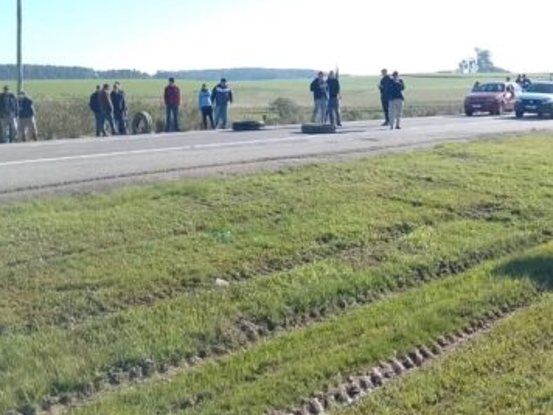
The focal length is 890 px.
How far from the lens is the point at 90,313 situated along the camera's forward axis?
977 cm

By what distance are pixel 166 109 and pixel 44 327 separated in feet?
66.9

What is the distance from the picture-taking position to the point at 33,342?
9032 millimetres

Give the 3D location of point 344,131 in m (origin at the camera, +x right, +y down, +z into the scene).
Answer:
(1.98, -2.22, 25.80)

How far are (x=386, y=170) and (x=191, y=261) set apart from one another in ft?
21.0

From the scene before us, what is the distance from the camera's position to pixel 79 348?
9.01 metres

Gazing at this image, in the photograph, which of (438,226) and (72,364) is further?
(438,226)

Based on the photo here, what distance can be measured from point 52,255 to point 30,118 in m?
16.8

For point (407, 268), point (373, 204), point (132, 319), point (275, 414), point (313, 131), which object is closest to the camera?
point (275, 414)

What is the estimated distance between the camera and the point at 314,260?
11817mm

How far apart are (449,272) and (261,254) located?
2.52 m

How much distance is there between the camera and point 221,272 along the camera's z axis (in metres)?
11.1

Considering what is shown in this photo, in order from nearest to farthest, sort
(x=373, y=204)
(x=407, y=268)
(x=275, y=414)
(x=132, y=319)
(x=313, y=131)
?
(x=275, y=414) < (x=132, y=319) < (x=407, y=268) < (x=373, y=204) < (x=313, y=131)

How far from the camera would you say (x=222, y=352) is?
936cm

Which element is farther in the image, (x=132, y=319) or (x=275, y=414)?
(x=132, y=319)

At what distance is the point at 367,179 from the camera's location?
15831mm

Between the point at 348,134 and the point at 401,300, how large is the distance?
14.2m

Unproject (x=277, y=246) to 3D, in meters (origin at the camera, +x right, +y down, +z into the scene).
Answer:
(0.02, 0.52, 12.10)

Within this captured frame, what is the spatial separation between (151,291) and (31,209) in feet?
11.0

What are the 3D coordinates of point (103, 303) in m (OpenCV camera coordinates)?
(-1.85, 1.02, 9.92)

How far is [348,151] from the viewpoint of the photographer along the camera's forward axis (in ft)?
63.3

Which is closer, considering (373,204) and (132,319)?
(132,319)

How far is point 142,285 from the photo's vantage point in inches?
411
